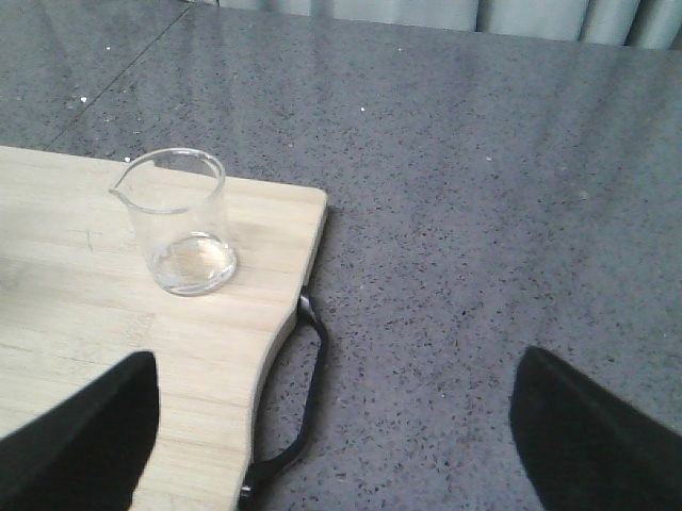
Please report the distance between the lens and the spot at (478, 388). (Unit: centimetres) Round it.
~26 centimeters
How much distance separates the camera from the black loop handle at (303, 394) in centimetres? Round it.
~25 centimeters
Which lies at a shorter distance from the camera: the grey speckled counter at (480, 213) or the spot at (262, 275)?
the spot at (262, 275)
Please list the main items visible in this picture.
Glass beaker, wooden board, black handle, speckled surface, dark gripper fingers
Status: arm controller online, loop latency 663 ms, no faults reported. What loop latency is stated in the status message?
The stated loop latency is 663 ms.
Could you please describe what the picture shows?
A clear glass vessel with a spout stands on a pale wooden board with a black handle, which rests on a dark speckled surface between two dark gripper fingers.
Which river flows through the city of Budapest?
The Danube
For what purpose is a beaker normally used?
It is normally used for holding, mixing and pouring liquids.
